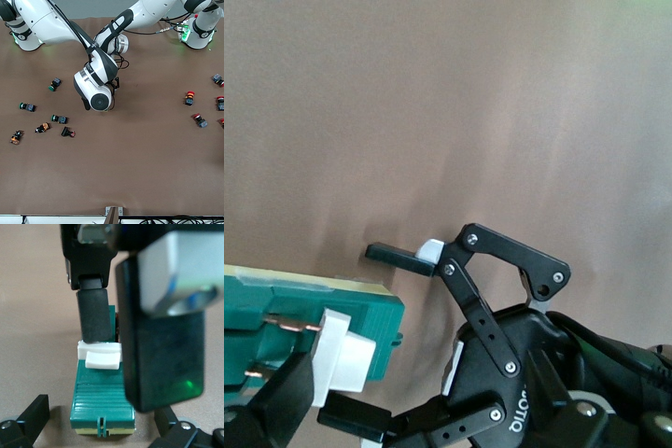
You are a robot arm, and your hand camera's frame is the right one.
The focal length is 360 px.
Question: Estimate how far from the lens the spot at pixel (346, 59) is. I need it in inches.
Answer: About 7.0 in.

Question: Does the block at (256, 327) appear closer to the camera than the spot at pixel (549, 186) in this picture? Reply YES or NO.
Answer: YES.

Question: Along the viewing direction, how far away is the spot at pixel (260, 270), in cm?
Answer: Roughly 16.7 cm from the viewpoint.

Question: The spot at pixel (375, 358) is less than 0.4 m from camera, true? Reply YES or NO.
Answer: YES.

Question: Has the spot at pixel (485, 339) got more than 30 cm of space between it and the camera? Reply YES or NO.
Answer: NO.

